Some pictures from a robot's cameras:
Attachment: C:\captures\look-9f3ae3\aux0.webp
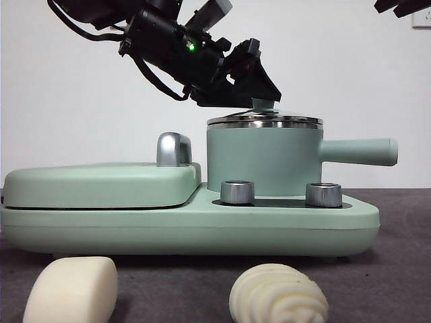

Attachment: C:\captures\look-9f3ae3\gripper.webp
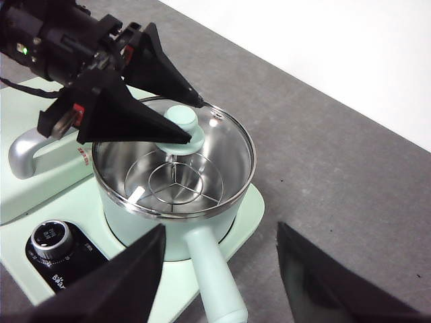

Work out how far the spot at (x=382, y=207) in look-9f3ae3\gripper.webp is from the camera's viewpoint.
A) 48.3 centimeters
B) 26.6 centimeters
A)
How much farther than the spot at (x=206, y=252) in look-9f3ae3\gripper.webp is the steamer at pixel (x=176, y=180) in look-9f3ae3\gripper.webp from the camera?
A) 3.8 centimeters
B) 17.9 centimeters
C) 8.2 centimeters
C)
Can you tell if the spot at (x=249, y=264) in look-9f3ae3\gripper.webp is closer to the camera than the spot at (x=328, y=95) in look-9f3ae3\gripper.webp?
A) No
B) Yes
B)
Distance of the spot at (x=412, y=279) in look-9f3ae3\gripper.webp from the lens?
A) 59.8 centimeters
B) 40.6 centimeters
B)
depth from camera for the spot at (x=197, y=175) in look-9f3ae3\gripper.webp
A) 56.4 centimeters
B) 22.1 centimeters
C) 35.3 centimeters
C)
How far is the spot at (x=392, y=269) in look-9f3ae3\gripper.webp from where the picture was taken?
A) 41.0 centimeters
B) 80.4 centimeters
A)
